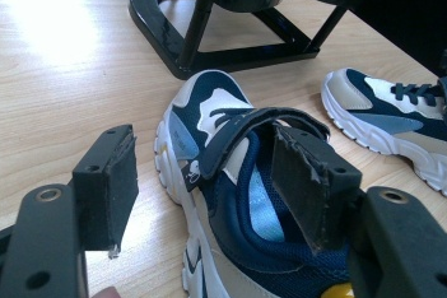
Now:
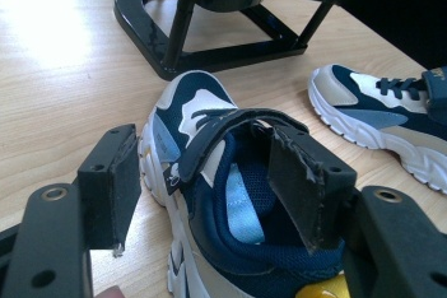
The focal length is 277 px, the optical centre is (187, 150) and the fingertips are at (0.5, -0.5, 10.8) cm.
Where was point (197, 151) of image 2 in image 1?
[219, 149]
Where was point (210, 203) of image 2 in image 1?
[234, 200]
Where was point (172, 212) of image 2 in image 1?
[189, 209]
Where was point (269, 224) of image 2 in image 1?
[289, 224]
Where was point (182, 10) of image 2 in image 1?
[200, 10]
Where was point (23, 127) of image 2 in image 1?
[40, 121]
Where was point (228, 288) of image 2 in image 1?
[250, 286]
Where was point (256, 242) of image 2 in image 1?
[280, 240]
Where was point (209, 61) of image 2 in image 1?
[221, 62]
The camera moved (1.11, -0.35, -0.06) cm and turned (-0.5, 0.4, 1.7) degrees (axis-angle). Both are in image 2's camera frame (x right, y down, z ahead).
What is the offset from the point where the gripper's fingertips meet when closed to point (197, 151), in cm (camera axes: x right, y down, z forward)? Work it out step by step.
Match in image 1: (219, 149)
Lens distortion: small
Corrected for the turn = (219, 149) rotated by (0.5, -0.4, -1.7) degrees = (217, 146)
Parallax in x = 217 − 197 = 20 px
Pixels from centre = 217 − 187 = 30 px
Depth = (focal length × move right − pixels from centre × move ahead) / parallax = (277 × 1.11 − 30 × (-0.06)) / 20 = (307.47 − (-1.8)) / 20 = 309.27 / 20 = 15.5 cm
Right of the camera = (x − centre x) × depth / focal length = (197 − 187) × 15.5 / 277 = 0.6 cm
Down from the camera = (y − centre y) × depth / focal length = (151 − 150) × 15.5 / 277 = 0.1 cm
Offset = (right, down, depth) − fingertips = (0.6, 0.1, 15.5) − (0.5, -0.5, 10.8) = (0.1, 0.6, 4.7) cm
Is that point where the fingertips would close? no
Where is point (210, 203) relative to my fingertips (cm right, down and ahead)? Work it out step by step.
Match in image 1: (234, 200)
Lens distortion: small
Corrected for the turn = (234, 200) rotated by (0.5, -0.4, -1.7) degrees = (233, 196)
Parallax in x = 233 − 210 = 23 px
Pixels from centre = 233 − 187 = 46 px
Depth = (focal length × move right − pixels from centre × move ahead) / parallax = (277 × 1.11 − 46 × (-0.06)) / 23 = (307.47 − (-2.76)) / 23 = 310.23 / 23 = 13.5 cm
Right of the camera = (x − centre x) × depth / focal length = (210 − 187) × 13.5 / 277 = 1.1 cm
Down from the camera = (y − centre y) × depth / focal length = (203 − 150) × 13.5 / 277 = 2.6 cm
Offset = (right, down, depth) − fingertips = (1.1, 2.6, 13.5) − (0.5, -0.5, 10.8) = (0.6, 3.1, 2.7) cm
Is that point where the fingertips would close? no
